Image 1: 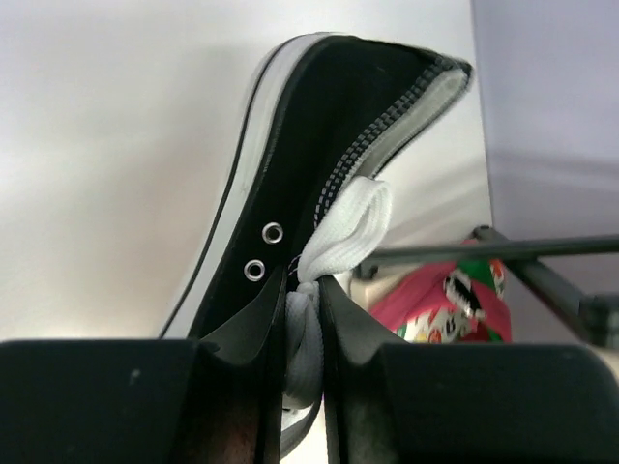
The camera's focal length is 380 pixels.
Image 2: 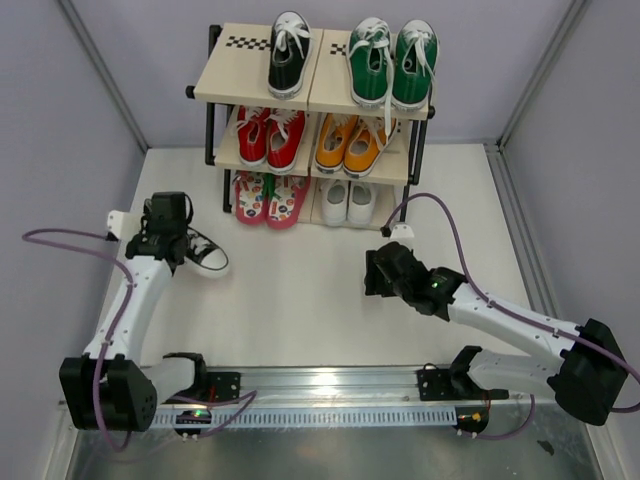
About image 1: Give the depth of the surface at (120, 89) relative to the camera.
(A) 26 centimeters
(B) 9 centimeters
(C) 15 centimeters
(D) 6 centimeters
(A)
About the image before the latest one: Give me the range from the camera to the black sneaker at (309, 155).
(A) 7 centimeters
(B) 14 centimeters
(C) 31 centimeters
(B)
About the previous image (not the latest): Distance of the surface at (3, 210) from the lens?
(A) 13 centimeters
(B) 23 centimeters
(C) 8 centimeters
(B)
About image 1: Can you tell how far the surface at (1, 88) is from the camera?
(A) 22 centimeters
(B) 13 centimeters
(A)
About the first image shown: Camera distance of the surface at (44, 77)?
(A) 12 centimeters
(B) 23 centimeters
(B)
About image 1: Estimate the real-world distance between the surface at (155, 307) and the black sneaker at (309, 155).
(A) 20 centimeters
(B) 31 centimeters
(A)
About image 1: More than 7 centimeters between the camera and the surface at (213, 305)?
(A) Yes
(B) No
(A)
